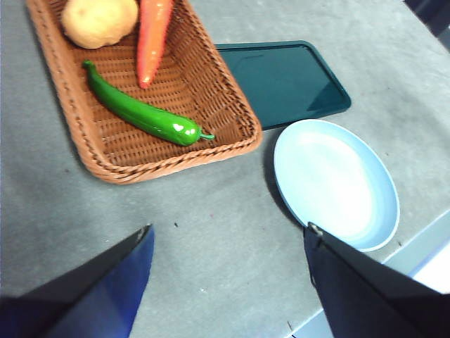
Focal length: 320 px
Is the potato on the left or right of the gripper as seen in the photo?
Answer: left
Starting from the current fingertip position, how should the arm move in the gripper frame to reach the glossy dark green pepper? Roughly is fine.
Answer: left by 10 cm / up by 1 cm / forward by 23 cm
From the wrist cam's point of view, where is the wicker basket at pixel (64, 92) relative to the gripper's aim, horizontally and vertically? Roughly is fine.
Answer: left by 15 cm / up by 3 cm
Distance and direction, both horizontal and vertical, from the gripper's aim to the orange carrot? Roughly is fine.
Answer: left by 10 cm / up by 9 cm
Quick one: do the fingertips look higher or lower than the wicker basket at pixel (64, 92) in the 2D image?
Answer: lower
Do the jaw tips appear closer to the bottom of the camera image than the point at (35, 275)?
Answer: no
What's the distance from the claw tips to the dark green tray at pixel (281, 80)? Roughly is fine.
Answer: 45 cm
